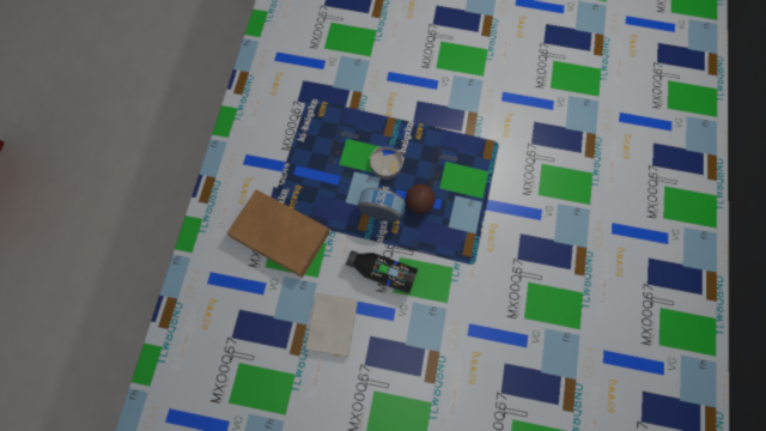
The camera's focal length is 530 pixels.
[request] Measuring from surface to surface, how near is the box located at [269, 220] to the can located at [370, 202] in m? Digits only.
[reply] 0.067
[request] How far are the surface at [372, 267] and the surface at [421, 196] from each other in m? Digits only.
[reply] 0.158
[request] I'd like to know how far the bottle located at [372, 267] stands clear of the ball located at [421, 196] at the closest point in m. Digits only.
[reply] 0.100
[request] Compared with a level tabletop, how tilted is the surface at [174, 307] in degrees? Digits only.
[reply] 0
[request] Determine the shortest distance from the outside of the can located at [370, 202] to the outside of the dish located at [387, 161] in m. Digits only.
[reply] 0.050
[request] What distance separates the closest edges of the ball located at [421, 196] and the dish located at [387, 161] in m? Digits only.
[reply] 0.045
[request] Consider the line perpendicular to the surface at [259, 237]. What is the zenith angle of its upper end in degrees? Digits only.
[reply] 0
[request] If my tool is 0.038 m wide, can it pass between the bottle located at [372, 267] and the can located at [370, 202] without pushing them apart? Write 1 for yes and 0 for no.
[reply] 1
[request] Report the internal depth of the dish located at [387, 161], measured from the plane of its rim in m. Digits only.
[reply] 0.015
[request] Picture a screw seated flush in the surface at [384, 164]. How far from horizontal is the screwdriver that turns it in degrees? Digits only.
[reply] 90
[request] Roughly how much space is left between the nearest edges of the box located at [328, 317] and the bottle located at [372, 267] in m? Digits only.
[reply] 0.041
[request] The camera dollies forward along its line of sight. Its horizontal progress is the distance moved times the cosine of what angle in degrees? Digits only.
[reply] 72
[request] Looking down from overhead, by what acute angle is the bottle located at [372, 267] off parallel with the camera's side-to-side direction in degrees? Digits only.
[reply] 20
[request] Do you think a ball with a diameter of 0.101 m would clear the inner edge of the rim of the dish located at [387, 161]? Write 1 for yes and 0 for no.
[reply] 0
